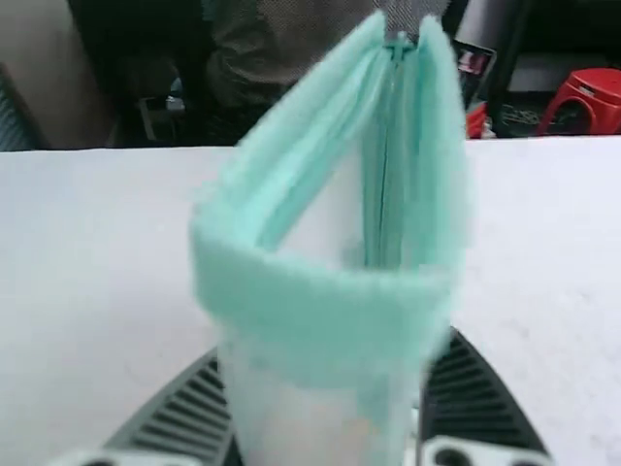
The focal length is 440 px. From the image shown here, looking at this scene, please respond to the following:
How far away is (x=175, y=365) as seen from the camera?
28.0 centimetres

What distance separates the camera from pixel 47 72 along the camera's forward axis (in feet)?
3.403

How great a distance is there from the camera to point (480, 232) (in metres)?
0.397

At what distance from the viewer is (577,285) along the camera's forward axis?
351 mm

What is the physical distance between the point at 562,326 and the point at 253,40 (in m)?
0.764

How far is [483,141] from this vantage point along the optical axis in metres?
0.531

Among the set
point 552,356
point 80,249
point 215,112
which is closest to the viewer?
point 552,356

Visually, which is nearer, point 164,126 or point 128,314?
point 128,314

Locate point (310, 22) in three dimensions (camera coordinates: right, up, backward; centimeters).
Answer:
(0.0, 40.0, -83.4)

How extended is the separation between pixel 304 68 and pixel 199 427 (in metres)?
0.865

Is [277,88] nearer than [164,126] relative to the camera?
Yes

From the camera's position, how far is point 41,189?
1.357 feet

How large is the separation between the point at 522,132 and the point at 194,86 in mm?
2147

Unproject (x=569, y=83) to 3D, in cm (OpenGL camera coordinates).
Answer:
(116.6, 67.7, -198.6)

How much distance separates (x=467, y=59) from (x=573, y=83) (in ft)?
2.696

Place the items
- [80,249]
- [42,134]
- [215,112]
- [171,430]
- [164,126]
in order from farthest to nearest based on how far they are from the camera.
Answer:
[164,126] > [42,134] > [215,112] > [80,249] > [171,430]

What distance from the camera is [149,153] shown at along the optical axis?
0.472 meters

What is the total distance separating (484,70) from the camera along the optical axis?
1.441m

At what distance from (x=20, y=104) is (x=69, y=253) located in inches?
30.71

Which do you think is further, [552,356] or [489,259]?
[489,259]

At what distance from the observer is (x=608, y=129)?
185.5 cm

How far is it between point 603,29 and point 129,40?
2304mm

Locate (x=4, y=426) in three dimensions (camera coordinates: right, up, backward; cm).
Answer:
(-17.2, -10.8, -24.4)
